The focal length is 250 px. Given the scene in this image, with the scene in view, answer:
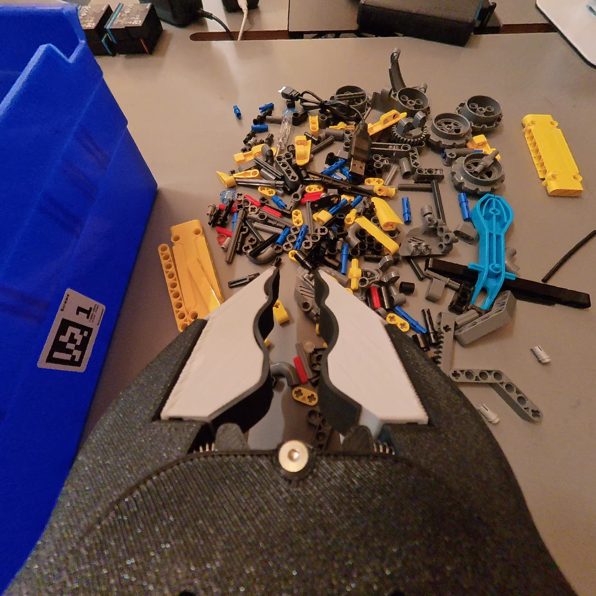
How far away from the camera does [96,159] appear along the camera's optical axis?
14.2cm

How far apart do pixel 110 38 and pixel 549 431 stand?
52.6 centimetres

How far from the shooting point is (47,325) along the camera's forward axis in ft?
0.390

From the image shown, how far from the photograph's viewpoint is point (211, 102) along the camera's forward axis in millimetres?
256

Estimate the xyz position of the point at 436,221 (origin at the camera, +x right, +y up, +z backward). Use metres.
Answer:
(0.100, 0.056, -0.181)

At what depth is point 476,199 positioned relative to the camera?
20.3 centimetres

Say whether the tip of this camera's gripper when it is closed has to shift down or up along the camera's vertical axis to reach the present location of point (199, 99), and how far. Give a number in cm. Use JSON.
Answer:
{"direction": "up", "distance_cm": 19.1}

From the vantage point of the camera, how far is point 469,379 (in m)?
0.146

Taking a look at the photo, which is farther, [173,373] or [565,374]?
[565,374]

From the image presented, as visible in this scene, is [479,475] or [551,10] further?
[551,10]

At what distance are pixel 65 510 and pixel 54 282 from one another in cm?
11.4

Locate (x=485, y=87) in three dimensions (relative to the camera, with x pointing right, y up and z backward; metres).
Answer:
(0.191, 0.214, -0.255)

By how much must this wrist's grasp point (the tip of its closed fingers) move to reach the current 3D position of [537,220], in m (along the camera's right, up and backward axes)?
(0.185, 0.046, -0.041)

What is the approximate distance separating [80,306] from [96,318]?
14mm

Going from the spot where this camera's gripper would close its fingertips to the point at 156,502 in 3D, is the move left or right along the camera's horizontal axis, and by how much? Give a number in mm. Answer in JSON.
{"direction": "left", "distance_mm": 26}

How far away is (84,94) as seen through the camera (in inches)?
5.14

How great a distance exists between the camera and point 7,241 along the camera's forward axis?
0.323 ft

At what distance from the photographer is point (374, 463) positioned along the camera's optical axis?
2.01 inches

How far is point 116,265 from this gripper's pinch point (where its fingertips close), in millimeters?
121

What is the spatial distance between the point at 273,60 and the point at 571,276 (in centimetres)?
35.2

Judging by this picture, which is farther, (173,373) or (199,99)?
(199,99)

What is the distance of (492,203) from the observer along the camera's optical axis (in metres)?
0.190

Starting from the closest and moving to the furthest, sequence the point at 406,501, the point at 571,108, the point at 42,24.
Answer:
the point at 406,501 → the point at 42,24 → the point at 571,108

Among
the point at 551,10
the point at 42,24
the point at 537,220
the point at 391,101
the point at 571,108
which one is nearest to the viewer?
the point at 42,24

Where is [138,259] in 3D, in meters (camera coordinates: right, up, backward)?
(-0.120, 0.029, -0.189)

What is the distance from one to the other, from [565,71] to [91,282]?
18.60 inches

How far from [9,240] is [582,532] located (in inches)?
11.48
